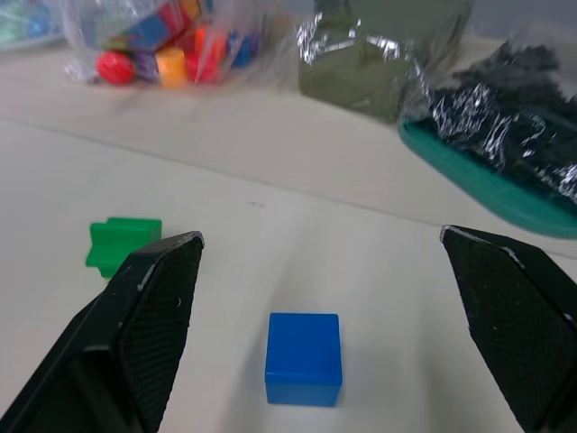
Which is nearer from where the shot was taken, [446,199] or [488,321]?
[488,321]

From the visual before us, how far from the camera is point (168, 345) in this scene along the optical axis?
0.076m

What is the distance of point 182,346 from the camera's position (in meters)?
0.086

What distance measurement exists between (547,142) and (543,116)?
0.021m

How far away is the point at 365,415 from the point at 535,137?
0.720 feet

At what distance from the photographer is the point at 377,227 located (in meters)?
0.225

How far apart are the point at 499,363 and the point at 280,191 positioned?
18.8cm

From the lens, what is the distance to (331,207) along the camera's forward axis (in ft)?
0.784

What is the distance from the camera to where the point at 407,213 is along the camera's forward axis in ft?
0.781

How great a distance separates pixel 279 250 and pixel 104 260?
9.4 centimetres

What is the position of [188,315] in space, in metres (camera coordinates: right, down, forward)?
(-0.026, 0.026, 0.091)

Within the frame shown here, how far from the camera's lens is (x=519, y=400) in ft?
0.230

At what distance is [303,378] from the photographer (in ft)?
0.426

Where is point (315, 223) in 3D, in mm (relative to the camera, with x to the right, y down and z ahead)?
(17, 6, 226)

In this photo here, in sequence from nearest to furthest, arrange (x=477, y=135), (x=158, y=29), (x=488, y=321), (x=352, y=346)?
(x=488, y=321), (x=352, y=346), (x=477, y=135), (x=158, y=29)

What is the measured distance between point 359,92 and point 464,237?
0.874 feet

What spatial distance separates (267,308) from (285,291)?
14 mm

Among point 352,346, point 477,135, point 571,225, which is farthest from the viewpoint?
point 477,135

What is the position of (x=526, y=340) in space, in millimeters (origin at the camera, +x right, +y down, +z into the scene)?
(46, 25, 67)

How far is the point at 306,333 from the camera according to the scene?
0.142 m

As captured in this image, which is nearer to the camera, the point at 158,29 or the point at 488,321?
the point at 488,321

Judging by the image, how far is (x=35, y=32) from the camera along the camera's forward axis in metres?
0.455

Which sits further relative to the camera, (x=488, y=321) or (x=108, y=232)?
(x=108, y=232)
